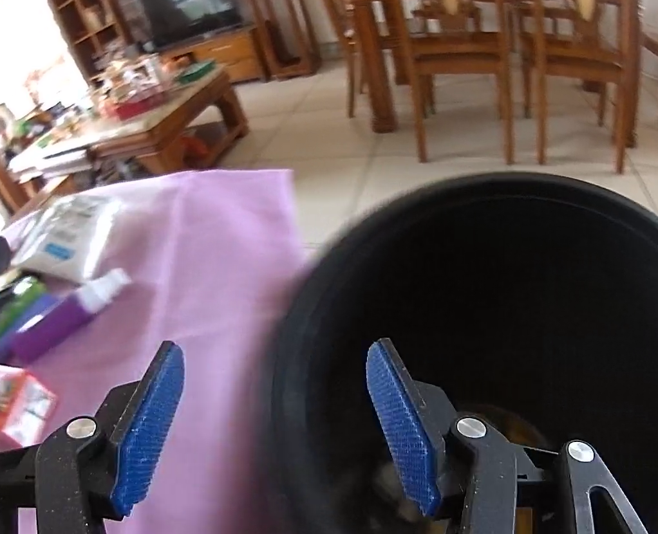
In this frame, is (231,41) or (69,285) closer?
(69,285)

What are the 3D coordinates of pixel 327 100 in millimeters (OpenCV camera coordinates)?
(13, -1068, 2417)

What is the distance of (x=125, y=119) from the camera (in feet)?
5.556

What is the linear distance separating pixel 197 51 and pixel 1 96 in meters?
1.980

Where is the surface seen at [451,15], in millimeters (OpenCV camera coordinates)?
(492, -917, 1221)

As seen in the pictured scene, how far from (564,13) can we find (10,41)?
444.2cm

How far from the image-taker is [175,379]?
0.109 meters

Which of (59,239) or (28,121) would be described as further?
(28,121)

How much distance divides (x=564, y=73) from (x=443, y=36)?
51.6cm

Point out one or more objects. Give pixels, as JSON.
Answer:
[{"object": "black round bin", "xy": [514, 340]}]

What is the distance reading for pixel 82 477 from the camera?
0.056 metres

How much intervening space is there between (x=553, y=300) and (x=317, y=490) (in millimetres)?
235

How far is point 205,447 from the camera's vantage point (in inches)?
6.63

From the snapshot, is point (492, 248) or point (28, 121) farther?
point (28, 121)

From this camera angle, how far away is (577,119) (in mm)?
1711

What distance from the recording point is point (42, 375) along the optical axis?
226 millimetres

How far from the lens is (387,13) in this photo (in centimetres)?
187.9

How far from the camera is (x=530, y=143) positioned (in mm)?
1631
